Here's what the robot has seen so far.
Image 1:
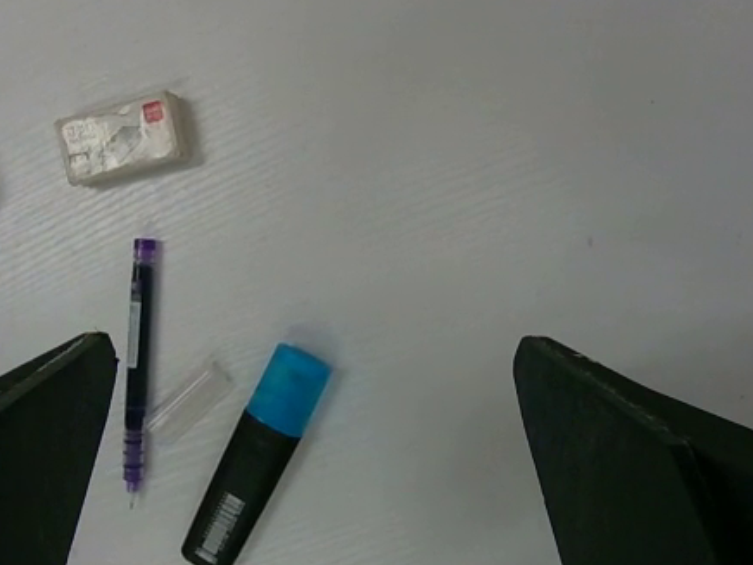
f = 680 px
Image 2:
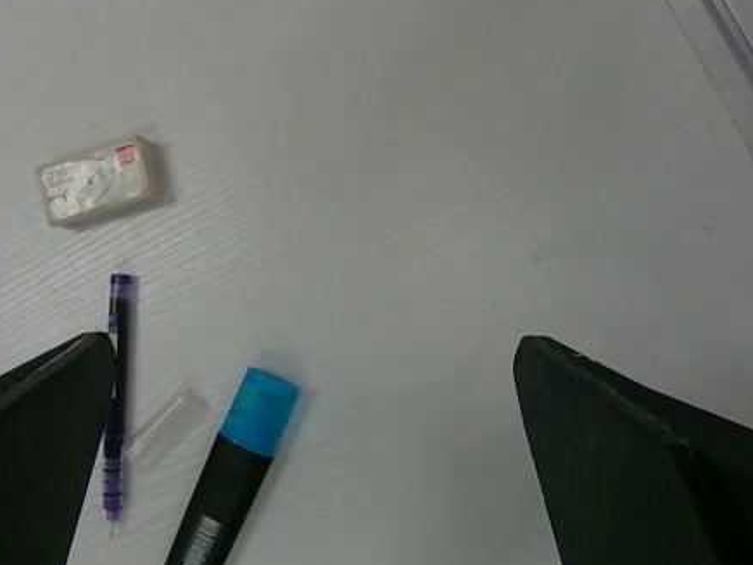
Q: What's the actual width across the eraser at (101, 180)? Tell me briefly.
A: Approximately 30 millimetres.
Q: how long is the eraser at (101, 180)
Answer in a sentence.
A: I'd guess 55 millimetres.
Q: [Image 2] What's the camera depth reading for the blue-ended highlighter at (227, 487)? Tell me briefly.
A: Roughly 295 millimetres from the viewpoint.
